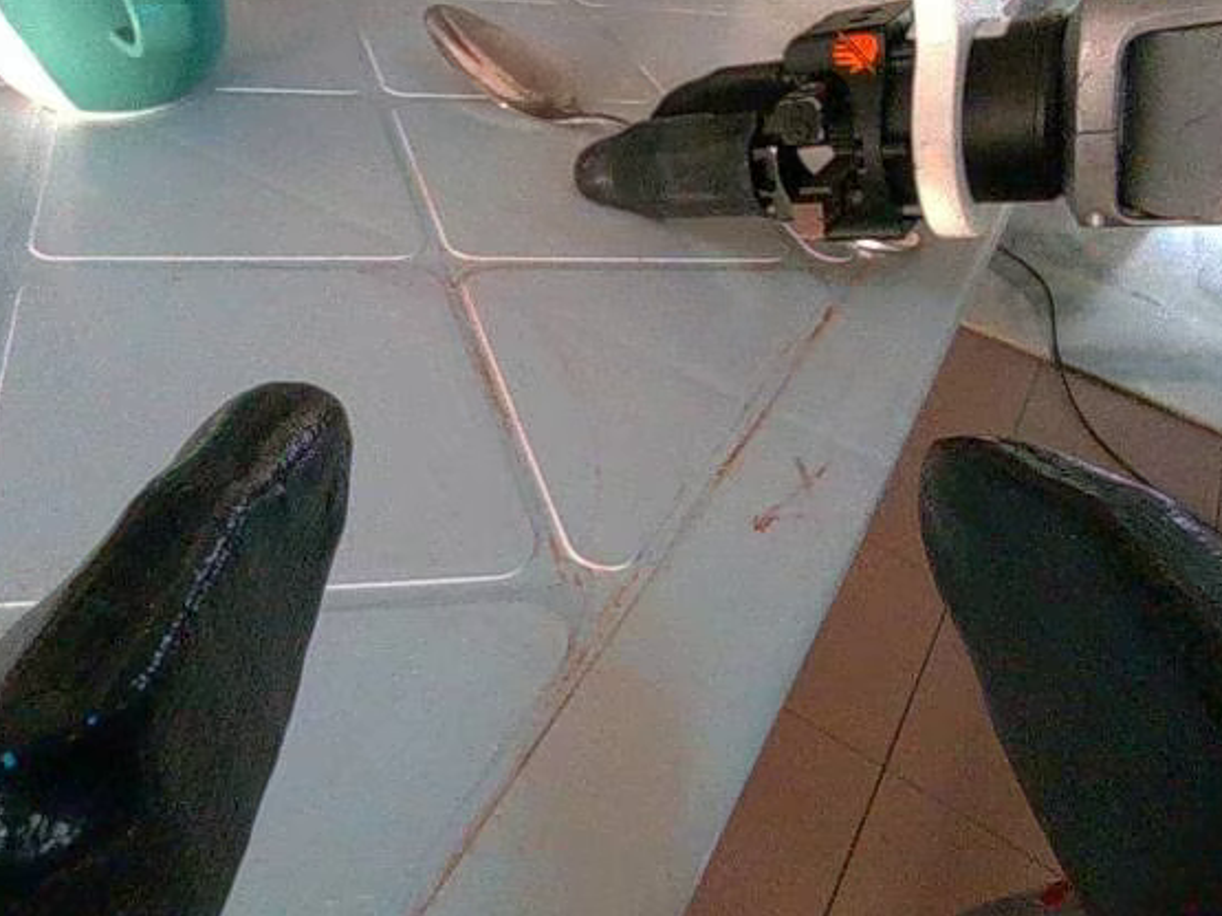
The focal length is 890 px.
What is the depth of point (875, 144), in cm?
22.9
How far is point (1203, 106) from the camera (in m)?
0.20
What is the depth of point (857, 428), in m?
0.22
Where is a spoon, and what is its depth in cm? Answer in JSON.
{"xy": [527, 82], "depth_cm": 31.5}
